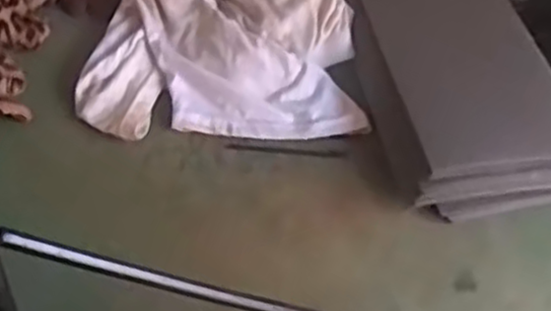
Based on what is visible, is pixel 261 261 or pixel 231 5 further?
pixel 231 5

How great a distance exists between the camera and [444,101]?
0.796 meters

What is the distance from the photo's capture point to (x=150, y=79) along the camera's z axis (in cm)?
68.2

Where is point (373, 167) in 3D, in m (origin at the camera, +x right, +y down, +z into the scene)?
(0.083, 0.010, 0.659)

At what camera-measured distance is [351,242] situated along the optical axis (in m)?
0.616

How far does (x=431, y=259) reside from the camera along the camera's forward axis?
0.611 metres

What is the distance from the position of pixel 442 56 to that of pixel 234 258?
0.335 metres

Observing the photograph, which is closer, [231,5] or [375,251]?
[375,251]

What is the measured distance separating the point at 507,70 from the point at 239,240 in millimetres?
346

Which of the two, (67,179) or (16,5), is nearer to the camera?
(67,179)

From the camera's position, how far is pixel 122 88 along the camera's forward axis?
2.196 ft

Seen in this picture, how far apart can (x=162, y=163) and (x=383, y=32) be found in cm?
29.3

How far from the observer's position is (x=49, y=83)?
669 mm

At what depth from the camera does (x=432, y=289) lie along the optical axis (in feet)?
1.957

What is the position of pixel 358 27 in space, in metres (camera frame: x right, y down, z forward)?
(0.078, -0.121, 0.725)

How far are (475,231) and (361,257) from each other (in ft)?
0.332

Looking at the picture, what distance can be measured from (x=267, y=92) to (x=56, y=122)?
18.6cm

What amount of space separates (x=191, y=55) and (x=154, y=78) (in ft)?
0.133

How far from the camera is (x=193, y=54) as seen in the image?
692 millimetres

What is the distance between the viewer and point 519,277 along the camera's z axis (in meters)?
0.612

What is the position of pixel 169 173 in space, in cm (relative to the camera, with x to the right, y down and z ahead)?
(-8.9, 1.5, 63.9)
